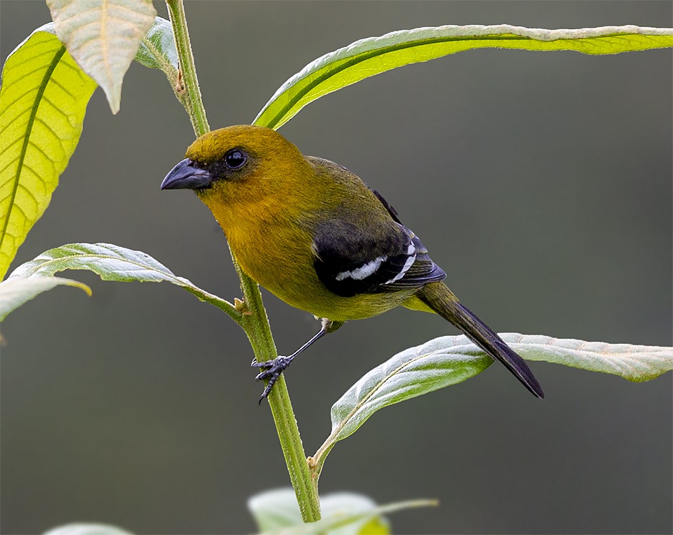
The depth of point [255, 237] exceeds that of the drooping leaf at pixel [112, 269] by 3 inches.
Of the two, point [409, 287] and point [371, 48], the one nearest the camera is point [371, 48].
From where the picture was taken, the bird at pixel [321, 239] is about 15 inches away.
